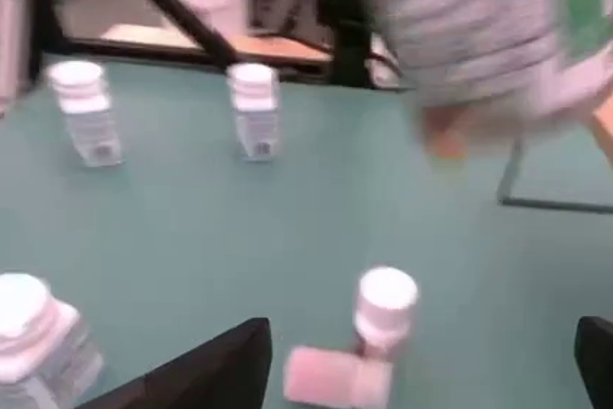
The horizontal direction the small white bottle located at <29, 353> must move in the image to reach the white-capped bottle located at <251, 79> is right.
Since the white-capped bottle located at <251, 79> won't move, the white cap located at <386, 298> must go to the left in the image to meet it.
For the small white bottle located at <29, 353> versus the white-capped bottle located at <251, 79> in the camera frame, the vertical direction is down.
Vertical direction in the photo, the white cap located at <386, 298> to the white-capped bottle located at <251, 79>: up.
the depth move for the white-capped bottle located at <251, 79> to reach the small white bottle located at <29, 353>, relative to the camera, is closer
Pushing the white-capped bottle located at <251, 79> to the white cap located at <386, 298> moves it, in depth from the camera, closer
